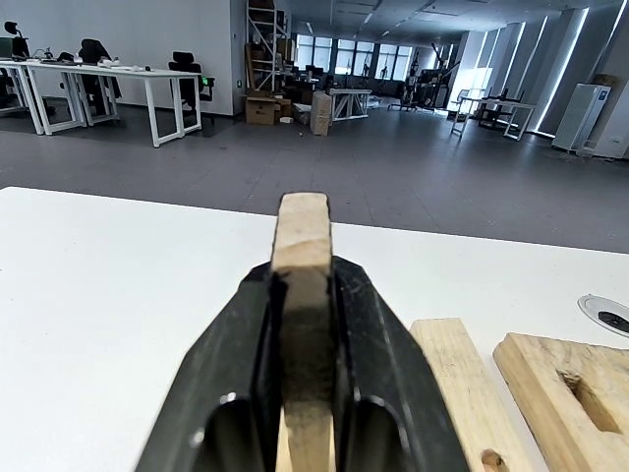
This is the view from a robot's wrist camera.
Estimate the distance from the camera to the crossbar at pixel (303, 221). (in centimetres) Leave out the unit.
8

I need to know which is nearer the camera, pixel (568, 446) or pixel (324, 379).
pixel (324, 379)

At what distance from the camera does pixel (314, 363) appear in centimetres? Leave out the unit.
7

